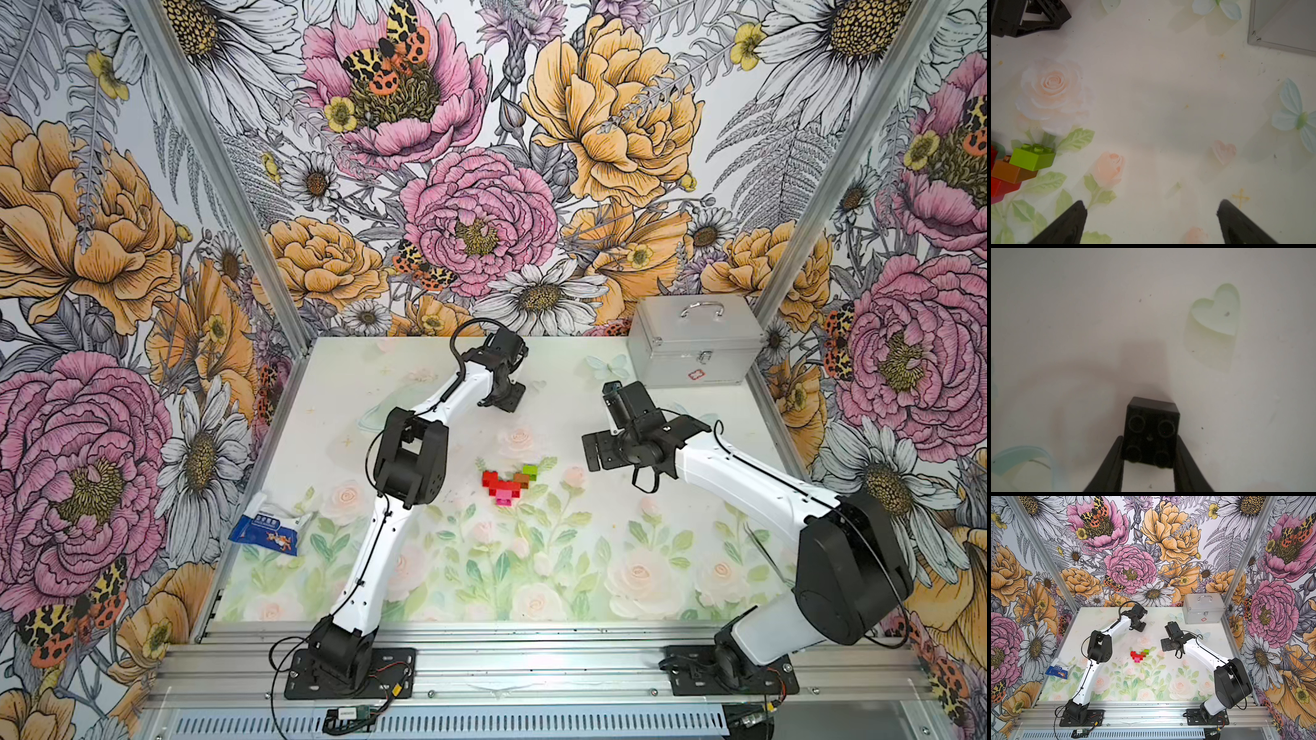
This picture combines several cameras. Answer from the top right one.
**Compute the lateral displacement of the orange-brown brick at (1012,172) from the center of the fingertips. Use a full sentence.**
Centering the tool tip on the orange-brown brick at (1012,172) calls for a sideways translation of 17.1 centimeters left.

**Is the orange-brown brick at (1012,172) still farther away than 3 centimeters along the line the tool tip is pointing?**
yep

